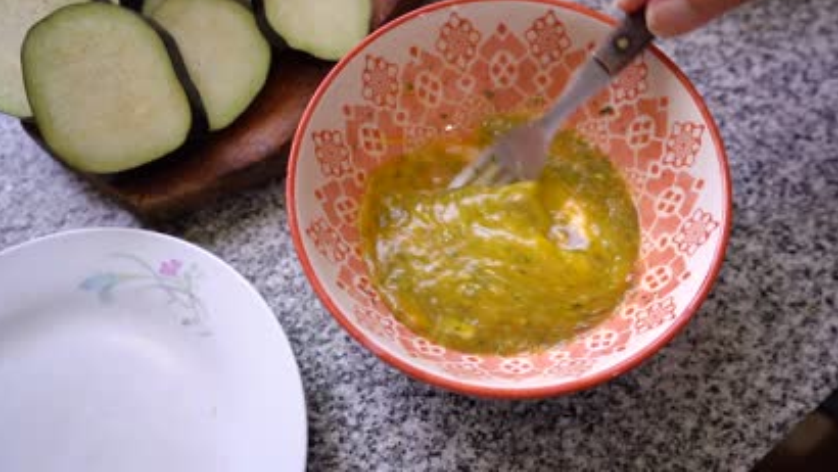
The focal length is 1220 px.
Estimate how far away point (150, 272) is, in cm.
44.5
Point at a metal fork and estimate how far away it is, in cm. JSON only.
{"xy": [542, 129], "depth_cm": 45.0}
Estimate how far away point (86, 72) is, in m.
0.458
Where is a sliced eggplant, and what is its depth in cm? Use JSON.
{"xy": [105, 88], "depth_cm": 46.0}
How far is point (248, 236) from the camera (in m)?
0.476
